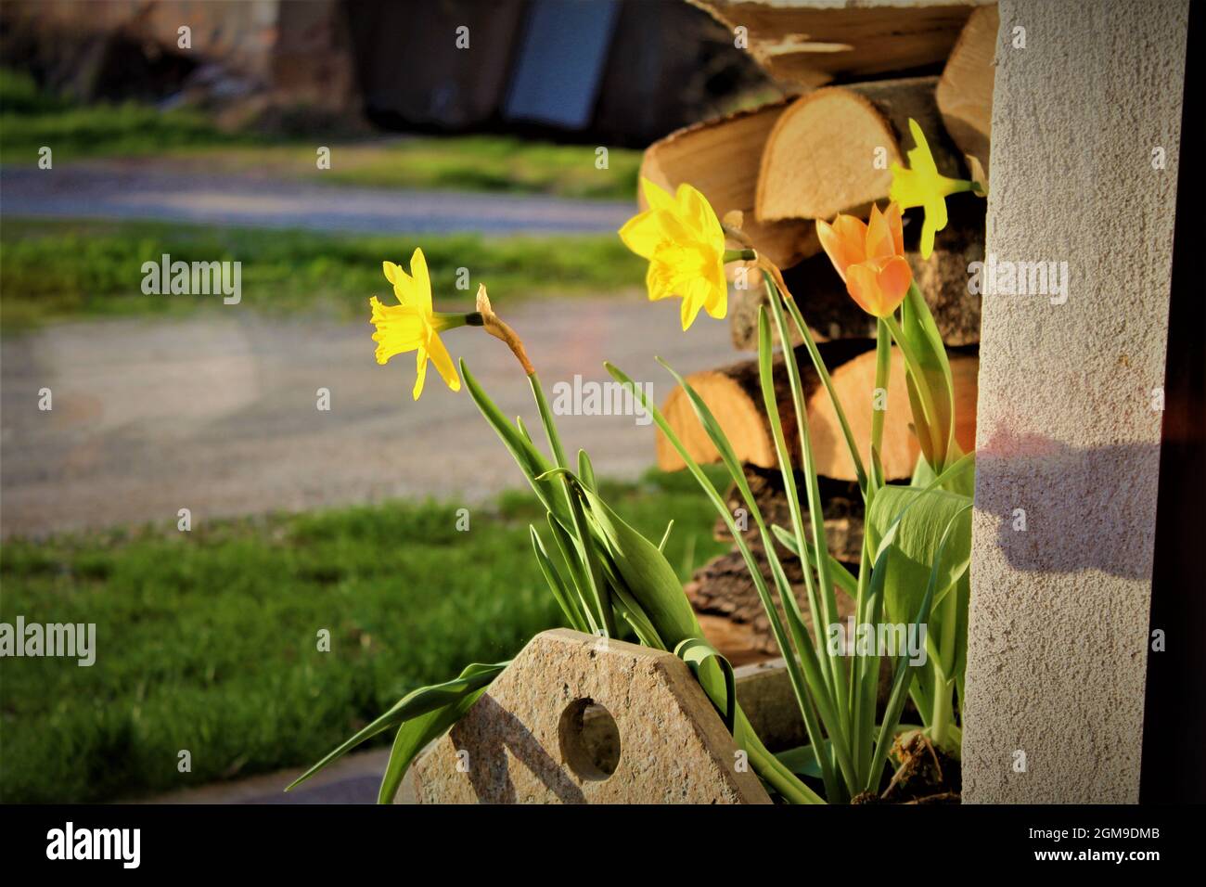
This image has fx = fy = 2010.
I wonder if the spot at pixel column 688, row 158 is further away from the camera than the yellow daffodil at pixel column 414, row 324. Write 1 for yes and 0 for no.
1
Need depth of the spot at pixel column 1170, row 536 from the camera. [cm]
Roughly 108 centimeters.
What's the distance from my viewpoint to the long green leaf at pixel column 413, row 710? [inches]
Around 44 inches.
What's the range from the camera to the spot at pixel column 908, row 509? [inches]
Around 45 inches.
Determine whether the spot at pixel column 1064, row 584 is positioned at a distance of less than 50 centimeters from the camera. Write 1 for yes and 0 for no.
0
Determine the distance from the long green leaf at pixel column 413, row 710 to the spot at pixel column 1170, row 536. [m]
Roughly 0.42 meters in a straight line.
